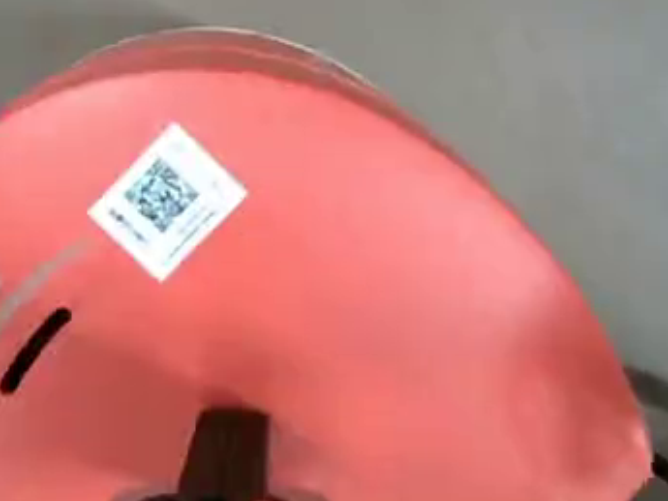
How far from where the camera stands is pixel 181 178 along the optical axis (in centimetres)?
14.2

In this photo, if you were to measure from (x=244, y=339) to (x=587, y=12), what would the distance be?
250mm

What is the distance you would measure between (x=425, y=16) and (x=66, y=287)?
8.86 inches

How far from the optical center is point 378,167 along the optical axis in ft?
0.476

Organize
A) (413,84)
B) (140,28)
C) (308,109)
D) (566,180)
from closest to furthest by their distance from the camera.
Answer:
(308,109) → (140,28) → (413,84) → (566,180)

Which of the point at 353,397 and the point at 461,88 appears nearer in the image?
the point at 353,397

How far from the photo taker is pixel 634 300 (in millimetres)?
372

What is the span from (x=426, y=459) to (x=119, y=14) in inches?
9.01

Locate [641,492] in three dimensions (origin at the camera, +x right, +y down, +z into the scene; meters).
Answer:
(0.157, 0.123, 0.403)

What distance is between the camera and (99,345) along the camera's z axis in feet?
0.490

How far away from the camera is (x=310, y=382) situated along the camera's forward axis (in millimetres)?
155

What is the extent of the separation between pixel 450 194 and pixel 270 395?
0.179 feet

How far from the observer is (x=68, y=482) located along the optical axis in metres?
0.157

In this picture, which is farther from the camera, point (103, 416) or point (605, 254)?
point (605, 254)

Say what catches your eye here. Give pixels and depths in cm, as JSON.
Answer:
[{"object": "small white square code label", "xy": [167, 198], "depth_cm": 14.3}]

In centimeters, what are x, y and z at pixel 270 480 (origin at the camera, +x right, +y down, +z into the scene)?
(-1.1, 3.7, 12.3)

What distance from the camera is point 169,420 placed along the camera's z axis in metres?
0.155

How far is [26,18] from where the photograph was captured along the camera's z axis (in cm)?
29.9
